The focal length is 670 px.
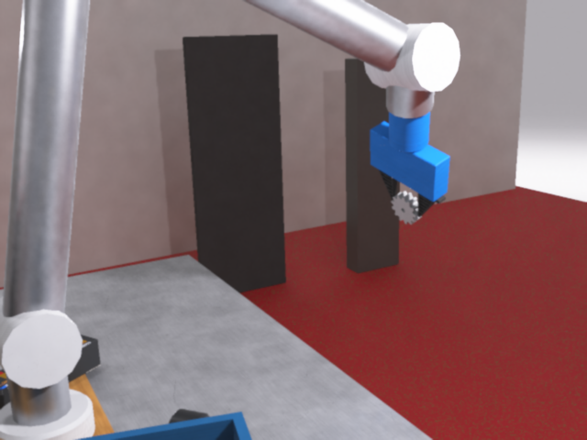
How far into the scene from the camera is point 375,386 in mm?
2616

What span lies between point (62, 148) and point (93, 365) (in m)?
0.357

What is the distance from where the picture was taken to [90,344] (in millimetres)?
892

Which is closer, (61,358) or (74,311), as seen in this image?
(61,358)

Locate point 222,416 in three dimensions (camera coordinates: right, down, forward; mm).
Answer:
(-68, 188, 643)

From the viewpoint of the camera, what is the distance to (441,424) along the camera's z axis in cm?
234.8

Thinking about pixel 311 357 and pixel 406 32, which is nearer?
pixel 406 32

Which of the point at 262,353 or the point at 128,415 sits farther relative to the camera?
the point at 262,353

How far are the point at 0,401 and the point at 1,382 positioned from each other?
23mm

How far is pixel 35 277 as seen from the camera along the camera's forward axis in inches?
26.59

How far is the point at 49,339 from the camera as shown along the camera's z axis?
0.682 meters

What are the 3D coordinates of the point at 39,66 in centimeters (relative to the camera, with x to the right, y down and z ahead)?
(-24.1, -14.6, 64.2)

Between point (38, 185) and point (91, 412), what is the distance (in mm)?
260

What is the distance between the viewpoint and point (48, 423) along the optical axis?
2.340ft

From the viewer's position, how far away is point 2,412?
738 millimetres

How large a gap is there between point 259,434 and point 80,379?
0.894ft

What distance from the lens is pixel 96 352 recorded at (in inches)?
35.58
